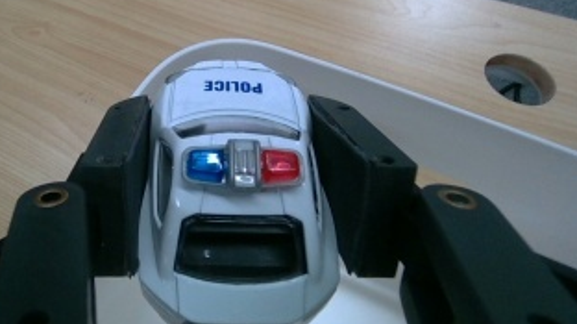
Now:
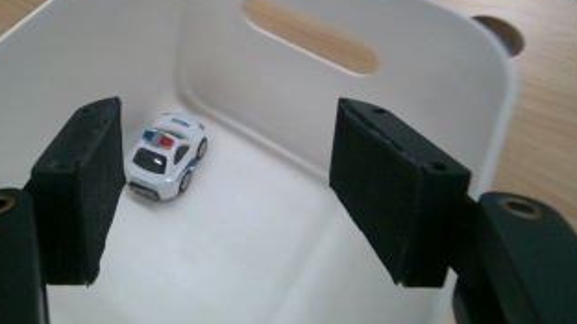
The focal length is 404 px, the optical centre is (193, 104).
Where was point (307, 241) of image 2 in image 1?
out of view
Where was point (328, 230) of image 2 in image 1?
out of view
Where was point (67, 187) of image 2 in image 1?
on the gripper
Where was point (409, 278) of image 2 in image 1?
on the gripper
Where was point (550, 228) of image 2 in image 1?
on the gripper
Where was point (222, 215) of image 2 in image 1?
out of view
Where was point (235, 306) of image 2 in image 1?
out of view
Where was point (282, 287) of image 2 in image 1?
out of view
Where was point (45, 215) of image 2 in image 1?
on the gripper
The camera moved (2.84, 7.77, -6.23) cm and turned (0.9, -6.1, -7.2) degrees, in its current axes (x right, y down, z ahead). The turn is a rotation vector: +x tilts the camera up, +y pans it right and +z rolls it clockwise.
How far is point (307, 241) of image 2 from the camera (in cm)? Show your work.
Match in image 1: out of view, so can't triangulate
Depth ≈ 25.8 cm
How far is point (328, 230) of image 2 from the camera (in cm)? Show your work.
Match in image 1: out of view, so can't triangulate
Depth ≈ 26.1 cm
